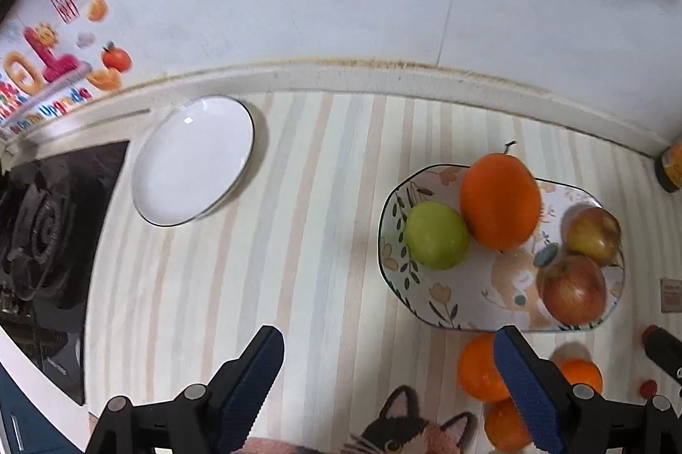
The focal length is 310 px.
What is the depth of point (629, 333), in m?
0.276
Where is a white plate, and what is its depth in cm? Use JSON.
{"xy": [195, 156], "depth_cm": 30.8}
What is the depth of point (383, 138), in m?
0.329
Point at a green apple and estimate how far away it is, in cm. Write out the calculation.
Pixel: (435, 232)
Edge pixels: (406, 227), (468, 244)
Apparent size = √((468 - 406)² + (244 - 227)²) = 64 px
True size ≈ 5.4 cm
Depth = focal length · true size / apparent size = 310 · 5.4 / 64 = 26.2 cm
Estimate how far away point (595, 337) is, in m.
0.275
